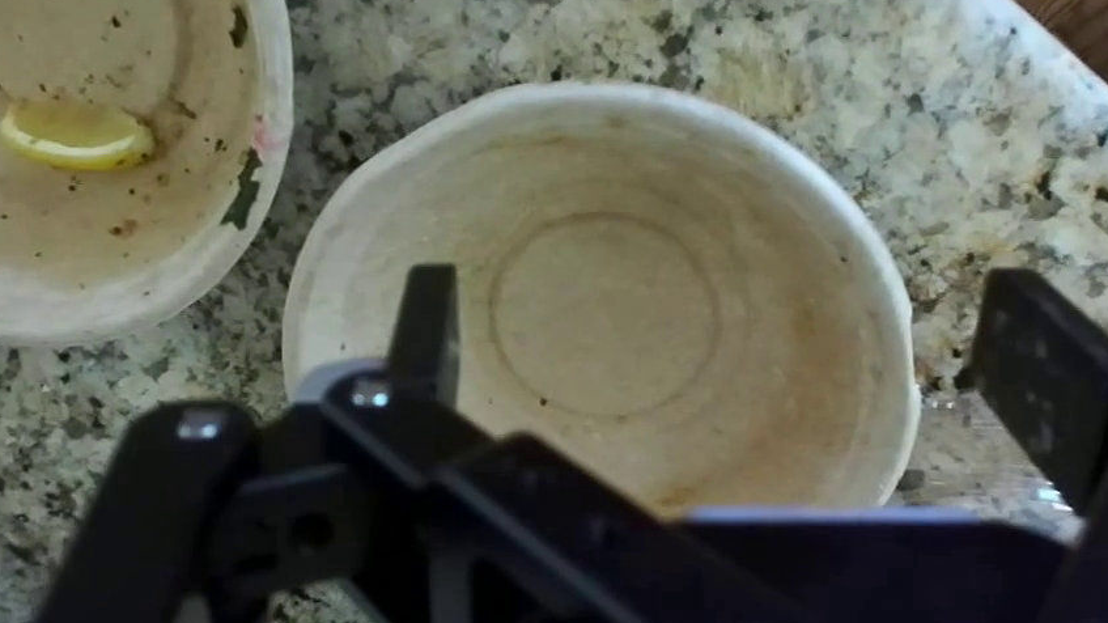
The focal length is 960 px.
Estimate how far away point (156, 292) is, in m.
0.331
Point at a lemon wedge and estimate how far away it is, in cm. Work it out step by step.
Location: (73, 135)
Edges: (0, 130), (154, 142)
Size in pixels = sqrt((154 - 0)**2 + (142 - 130)**2) = 154 px
True size ~ 5.6 cm
Distance from the camera = focal length * true size / size in pixels = 960 * 5.6 / 154 = 34.9 cm
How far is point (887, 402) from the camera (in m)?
0.310
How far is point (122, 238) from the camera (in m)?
0.360
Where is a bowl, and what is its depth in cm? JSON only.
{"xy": [684, 299], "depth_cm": 35.9}
